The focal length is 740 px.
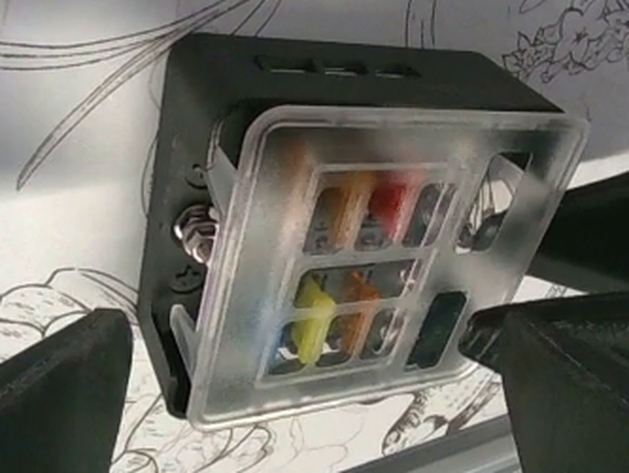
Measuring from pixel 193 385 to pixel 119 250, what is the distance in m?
0.04

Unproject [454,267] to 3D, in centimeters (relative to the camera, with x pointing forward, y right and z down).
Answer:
(17.7, 3.3, 0.7)

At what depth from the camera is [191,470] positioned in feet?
0.82

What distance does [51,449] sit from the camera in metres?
0.11

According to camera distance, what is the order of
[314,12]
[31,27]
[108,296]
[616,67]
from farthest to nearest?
[616,67], [108,296], [314,12], [31,27]

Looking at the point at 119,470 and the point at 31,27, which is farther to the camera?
the point at 119,470

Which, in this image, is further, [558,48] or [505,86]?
[558,48]

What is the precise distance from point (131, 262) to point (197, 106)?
2.36 inches

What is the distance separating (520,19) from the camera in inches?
7.57

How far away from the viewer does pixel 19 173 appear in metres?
0.16

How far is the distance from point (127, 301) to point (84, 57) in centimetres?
6.9

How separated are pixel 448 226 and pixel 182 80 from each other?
6.6cm

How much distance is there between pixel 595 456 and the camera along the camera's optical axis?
0.10 m

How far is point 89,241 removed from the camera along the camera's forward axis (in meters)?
0.18

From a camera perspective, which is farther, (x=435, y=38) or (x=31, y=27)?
(x=435, y=38)

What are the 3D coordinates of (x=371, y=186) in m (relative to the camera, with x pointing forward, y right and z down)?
(0.150, 0.011, -0.010)

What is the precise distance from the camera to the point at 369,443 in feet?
0.94

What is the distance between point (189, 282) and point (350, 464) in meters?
0.15

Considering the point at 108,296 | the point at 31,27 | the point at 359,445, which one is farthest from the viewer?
the point at 359,445

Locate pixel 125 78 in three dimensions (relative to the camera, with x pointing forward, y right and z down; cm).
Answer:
(15.7, -4.0, -3.3)

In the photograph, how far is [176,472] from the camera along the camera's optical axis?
0.809 feet

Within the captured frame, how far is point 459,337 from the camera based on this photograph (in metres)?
0.19

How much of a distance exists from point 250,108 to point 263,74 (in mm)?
13
